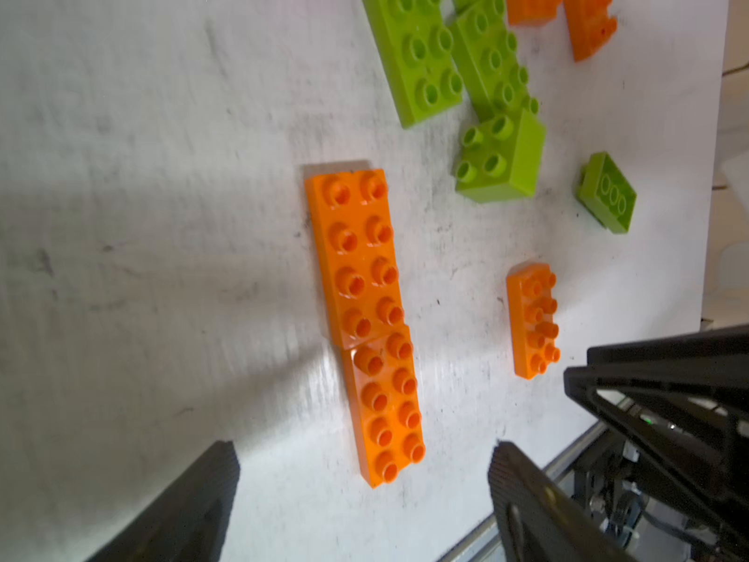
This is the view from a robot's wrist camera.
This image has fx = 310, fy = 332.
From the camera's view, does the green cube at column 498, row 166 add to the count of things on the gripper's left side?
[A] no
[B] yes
A
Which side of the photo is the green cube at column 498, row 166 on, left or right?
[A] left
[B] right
B
